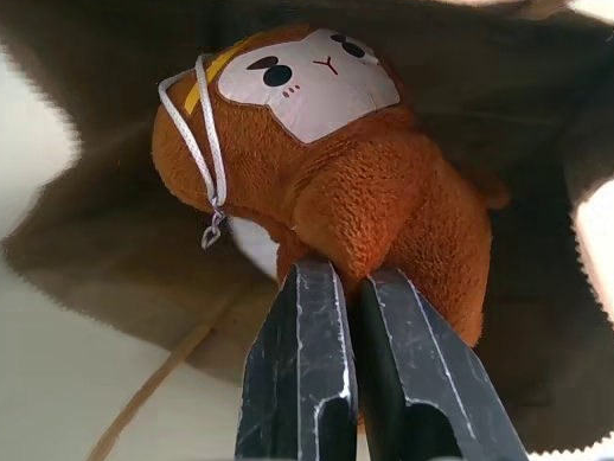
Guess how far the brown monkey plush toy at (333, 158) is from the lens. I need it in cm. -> 10.3 cm
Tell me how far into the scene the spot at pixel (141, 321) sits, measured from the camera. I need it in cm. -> 17.6 cm
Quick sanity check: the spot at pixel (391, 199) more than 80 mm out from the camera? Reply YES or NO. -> YES
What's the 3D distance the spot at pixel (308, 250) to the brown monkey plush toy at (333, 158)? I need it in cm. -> 2.1 cm
